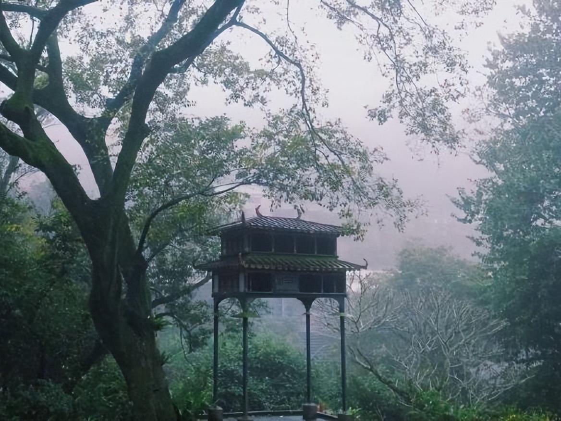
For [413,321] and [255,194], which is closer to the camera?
[413,321]

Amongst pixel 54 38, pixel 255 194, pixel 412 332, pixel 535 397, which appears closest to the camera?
pixel 54 38

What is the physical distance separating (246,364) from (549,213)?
11283mm

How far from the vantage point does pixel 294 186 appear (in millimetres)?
10533

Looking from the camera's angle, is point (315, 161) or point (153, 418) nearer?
point (153, 418)

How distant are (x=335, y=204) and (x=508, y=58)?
1311cm

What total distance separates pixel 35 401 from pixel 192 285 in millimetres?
6040

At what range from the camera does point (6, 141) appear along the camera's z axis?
26.8 ft

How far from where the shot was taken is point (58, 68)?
1072 cm

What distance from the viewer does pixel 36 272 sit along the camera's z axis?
1043cm

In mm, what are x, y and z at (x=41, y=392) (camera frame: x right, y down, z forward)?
(-3737, 2837, 9459)

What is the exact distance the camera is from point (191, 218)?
11.1 metres

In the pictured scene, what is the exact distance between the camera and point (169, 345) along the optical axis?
24276 millimetres

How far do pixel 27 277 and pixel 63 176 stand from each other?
2528 millimetres

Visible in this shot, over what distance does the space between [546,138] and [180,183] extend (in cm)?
1217

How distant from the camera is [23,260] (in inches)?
415

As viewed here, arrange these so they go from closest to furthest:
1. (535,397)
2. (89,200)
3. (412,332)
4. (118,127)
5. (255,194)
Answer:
(89,200), (118,127), (535,397), (412,332), (255,194)

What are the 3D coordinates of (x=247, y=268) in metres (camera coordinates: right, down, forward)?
(-0.58, 1.01, 10.64)

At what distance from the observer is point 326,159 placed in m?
11.3

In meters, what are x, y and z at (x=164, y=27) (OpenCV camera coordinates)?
(-2.09, -3.31, 10.94)

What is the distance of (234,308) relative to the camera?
66.5ft

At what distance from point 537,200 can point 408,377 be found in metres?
6.85

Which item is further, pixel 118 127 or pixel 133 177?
pixel 118 127
